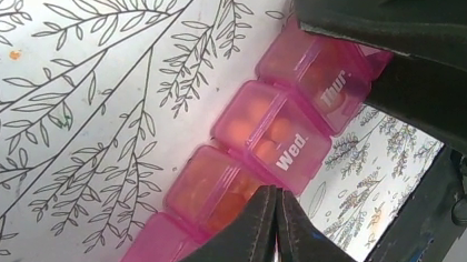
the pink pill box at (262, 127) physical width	3 centimetres.
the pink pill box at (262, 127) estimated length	4 centimetres.
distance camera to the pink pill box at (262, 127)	15 centimetres.
